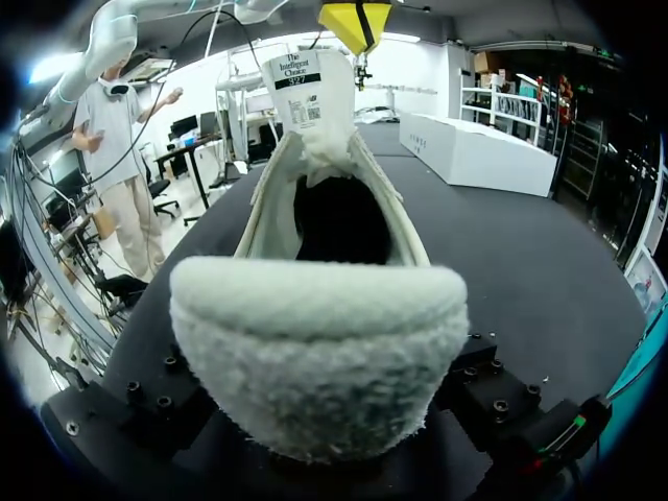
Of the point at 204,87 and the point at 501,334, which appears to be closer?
the point at 501,334

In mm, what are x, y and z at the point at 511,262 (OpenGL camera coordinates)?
(183, -17, -176)

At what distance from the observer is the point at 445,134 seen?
0.316 meters

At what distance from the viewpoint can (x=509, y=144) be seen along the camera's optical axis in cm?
27.0

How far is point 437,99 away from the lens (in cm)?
341.4

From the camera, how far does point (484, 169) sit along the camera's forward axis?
0.307 metres

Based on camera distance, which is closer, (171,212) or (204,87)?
(171,212)

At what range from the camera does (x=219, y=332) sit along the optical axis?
0.118ft

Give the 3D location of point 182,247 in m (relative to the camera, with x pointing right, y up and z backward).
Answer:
(-0.192, -0.002, -0.228)

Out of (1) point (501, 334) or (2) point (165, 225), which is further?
(2) point (165, 225)

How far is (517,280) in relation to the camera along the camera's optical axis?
0.156m

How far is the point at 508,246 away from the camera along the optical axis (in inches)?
7.72

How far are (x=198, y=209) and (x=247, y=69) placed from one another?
1572 millimetres

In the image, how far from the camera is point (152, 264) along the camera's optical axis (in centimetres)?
108.2

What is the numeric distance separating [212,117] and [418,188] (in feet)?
7.249

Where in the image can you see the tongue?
(311, 99)

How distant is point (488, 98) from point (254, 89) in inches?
161.44

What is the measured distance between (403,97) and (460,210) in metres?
4.387
